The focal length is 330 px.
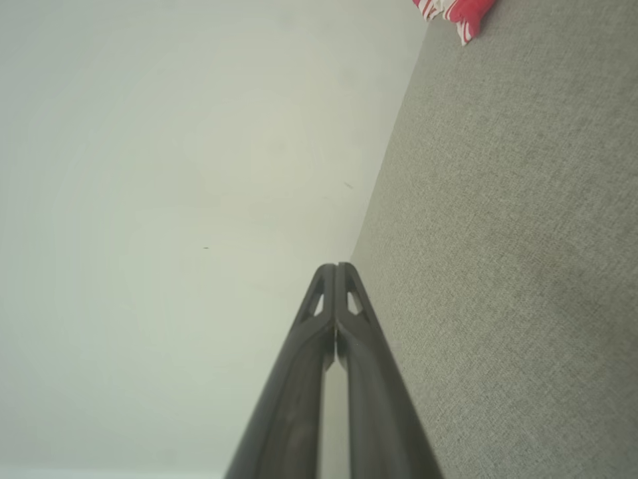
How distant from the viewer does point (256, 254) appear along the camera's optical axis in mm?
676

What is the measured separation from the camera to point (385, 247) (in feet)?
1.249

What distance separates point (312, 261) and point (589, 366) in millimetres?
578

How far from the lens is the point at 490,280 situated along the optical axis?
18.9 centimetres

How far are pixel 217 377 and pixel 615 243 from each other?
0.853 metres

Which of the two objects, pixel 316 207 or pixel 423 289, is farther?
pixel 316 207

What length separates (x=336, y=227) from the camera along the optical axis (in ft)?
2.170

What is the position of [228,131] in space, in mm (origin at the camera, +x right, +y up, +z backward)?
(-151, 182, -583)

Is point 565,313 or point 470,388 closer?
point 565,313

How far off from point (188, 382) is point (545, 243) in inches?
32.64

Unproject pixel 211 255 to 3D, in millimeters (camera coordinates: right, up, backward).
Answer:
(-214, -32, -672)

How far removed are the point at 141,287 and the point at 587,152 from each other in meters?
0.745

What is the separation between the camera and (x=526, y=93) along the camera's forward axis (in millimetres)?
194

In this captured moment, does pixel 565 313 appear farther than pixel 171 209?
No

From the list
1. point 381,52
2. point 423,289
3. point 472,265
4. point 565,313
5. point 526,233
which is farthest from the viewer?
point 381,52

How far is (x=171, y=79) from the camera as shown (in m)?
0.546

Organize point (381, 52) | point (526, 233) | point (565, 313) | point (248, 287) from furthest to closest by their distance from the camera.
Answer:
point (248, 287), point (381, 52), point (526, 233), point (565, 313)

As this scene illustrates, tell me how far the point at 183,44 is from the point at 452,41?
0.402 metres

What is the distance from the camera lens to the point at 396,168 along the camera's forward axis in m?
0.415

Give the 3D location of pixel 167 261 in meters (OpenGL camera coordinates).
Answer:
(-0.298, -0.045, -0.673)

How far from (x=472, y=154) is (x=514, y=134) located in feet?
0.134

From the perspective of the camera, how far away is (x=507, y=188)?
19.1 centimetres

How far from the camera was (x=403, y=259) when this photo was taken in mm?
318
